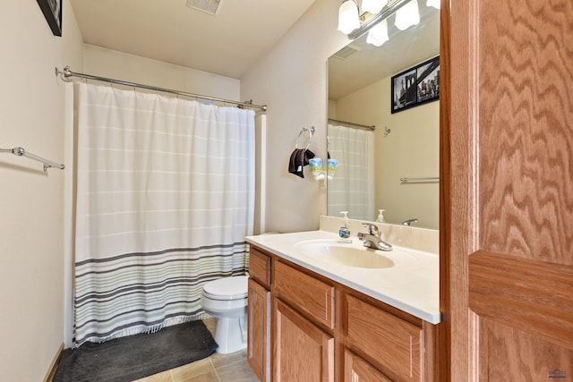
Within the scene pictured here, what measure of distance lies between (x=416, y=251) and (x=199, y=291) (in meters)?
1.89

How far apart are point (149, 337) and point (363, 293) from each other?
1.97m

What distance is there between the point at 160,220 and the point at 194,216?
0.89 ft

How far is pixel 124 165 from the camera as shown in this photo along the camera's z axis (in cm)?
205

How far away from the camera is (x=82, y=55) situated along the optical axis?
230 centimetres

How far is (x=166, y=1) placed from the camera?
1831 mm

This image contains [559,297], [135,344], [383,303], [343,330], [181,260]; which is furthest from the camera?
[181,260]

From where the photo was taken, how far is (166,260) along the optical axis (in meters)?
2.19

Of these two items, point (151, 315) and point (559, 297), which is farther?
point (151, 315)

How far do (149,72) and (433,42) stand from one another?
8.26ft

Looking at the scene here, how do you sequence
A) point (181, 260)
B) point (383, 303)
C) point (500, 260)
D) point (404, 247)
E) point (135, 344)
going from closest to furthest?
point (500, 260) → point (383, 303) → point (404, 247) → point (135, 344) → point (181, 260)

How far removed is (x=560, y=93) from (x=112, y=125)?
2.41 metres

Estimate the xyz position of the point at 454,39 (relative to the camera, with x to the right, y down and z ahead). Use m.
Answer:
(0.35, -0.32, 0.55)

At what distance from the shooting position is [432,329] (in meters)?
0.62

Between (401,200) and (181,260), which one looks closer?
(401,200)

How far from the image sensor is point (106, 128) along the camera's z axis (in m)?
1.99

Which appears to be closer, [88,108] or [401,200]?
[401,200]

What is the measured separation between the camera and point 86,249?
1.89 m

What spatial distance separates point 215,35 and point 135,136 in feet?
3.55

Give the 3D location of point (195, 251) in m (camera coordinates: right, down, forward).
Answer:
(-0.80, 0.54, 2.29)

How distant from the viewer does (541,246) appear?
1.40ft

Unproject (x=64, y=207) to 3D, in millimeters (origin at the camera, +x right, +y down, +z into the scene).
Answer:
(-1577, 114, 1848)

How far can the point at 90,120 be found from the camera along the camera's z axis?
195cm
